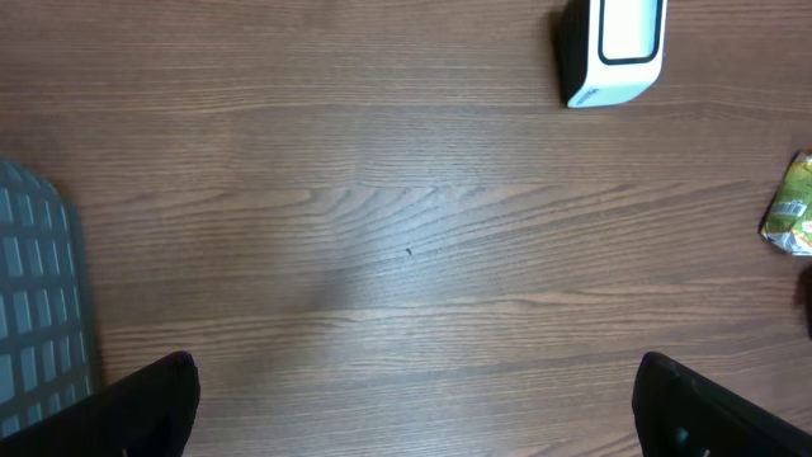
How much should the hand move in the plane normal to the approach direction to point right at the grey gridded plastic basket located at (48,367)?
9.7 inches left; 5.4 inches down.
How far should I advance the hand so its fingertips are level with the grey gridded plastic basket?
5.5 inches.
